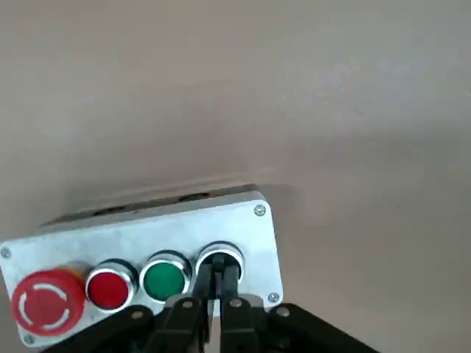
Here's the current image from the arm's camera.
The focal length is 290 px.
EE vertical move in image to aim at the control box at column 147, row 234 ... Up.
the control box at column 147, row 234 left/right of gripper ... Left.
